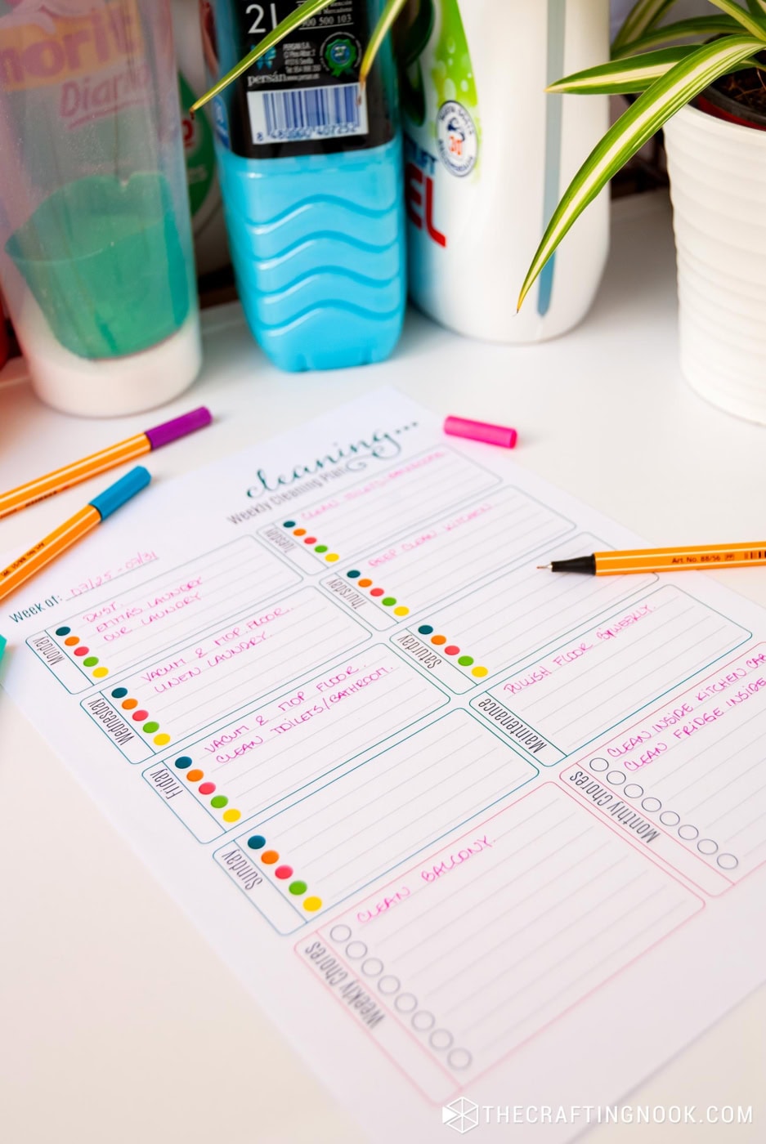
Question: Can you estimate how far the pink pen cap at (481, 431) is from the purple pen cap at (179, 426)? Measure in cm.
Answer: 15.7

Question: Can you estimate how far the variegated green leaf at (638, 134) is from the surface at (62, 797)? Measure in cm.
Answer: 38.3

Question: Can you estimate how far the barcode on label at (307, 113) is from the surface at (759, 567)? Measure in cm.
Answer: 31.4

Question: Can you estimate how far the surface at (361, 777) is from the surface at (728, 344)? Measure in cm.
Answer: 30.5

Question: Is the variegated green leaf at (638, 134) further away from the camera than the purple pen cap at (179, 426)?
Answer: no

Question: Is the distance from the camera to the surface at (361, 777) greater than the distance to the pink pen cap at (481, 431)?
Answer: no

